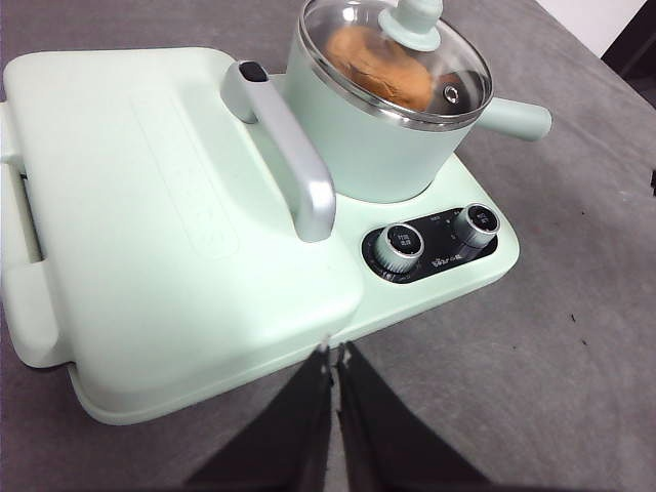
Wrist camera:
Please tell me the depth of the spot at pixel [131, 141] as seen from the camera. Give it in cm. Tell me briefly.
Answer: 30 cm, roughly.
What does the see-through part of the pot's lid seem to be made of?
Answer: Clear glass
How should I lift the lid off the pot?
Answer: Grip the knob on top of the lid and lift it straight up, taking care in case it is hot.
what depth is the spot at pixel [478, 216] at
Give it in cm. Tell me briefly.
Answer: Roughly 38 cm.
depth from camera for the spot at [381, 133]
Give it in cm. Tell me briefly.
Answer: It's 32 cm away.
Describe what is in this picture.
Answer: A pale green cooking appliance with a closed cover, a grey handle, two control knobs and a lidded pot with brown food inside sits on a dark grey surface.
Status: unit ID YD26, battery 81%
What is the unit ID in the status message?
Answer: The unit ID is YD26.
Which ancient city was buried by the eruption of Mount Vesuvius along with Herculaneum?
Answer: Pompeii was buried along with Herculaneum in AD 79.
